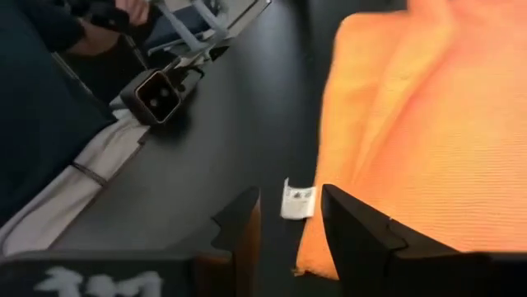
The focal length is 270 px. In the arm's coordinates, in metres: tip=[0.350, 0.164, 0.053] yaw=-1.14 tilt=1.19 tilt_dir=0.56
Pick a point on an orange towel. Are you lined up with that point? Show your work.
Orange towel: pixel (423, 149)
Spot straight below the gripper: (315, 256)
Offset right in the picture ≈ 0.079 m
Offset up in the picture ≈ 0.059 m
Picture right, in the arm's axes = (cos(yaw), sin(yaw)) = (cos(-1.14), sin(-1.14)) = (0.418, -0.909)
Picture up, in the arm's axes = (-sin(yaw), cos(yaw)) = (0.909, 0.418)
Move = offset right × picture right + offset up × picture up = 0.079 × (0.418, -0.909) + 0.059 × (0.909, 0.418) = (0.087, -0.047) m
Goal = tip + move = (0.350, 0.164) + (0.087, -0.047) = (0.437, 0.117) m
Distance to move = √(0.087² + (-0.047)²) = 0.099 m
Lined up (within 0.02 m)? 0.099 ≥ 0.02, so no
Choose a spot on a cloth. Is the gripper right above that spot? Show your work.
Cloth: pixel (31, 230)
Spot straight below the gripper: (315, 256)
Offset right in the picture ≈ -0.249 m
Offset up in the picture ≈ 0.055 m
Picture right, in the arm's axes = (cos(yaw), sin(yaw)) = (cos(-1.14), sin(-1.14)) = (0.418, -0.909)
Picture up, in the arm's axes = (-sin(yaw), cos(yaw)) = (0.909, 0.418)
Move = offset right × picture right + offset up × picture up = -0.249 × (0.418, -0.909) + 0.055 × (0.909, 0.418) = (-0.054, 0.249) m
Goal = tip + move = (0.350, 0.164) + (-0.054, 0.249) = (0.296, 0.413) m
Distance to move = √((-0.054)² + 0.249²) = 0.255 m
Lined up (within 0.02 m)? 0.255 ≥ 0.02, so no
